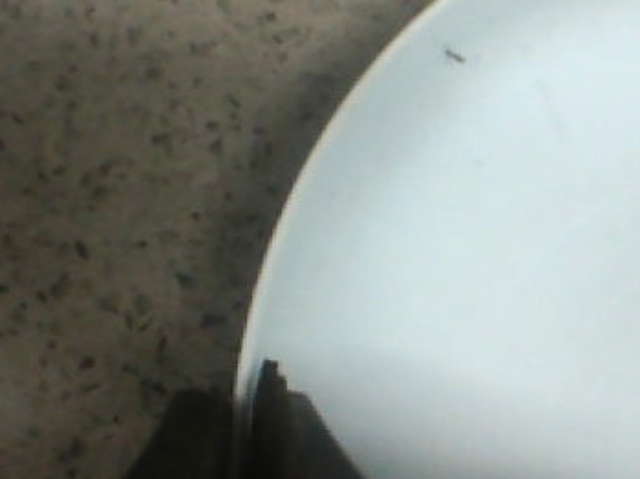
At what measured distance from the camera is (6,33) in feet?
0.443

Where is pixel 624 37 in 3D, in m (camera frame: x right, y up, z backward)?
(0.053, 0.035, -0.164)

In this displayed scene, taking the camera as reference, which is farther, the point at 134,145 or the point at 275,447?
the point at 134,145

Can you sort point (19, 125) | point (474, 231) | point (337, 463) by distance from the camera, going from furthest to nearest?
point (474, 231) > point (19, 125) > point (337, 463)

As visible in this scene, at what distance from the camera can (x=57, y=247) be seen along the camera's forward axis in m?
0.132

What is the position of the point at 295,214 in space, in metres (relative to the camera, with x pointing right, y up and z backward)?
(-0.004, 0.004, -0.142)

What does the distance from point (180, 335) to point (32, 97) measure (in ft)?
0.141

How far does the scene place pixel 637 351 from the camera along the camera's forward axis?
160mm

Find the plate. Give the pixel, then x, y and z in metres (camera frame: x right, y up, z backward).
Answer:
(573,260), at (0.043, -0.004, -0.159)

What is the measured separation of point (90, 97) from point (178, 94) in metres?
0.014

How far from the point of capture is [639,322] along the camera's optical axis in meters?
0.161

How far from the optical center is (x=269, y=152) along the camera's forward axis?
14.4 centimetres

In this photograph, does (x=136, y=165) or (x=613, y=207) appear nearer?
(x=136, y=165)

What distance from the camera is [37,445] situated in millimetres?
126

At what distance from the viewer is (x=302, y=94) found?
0.484ft

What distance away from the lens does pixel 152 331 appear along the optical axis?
13.4 centimetres

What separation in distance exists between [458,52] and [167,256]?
2.38 inches

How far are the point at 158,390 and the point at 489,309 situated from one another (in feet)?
0.188
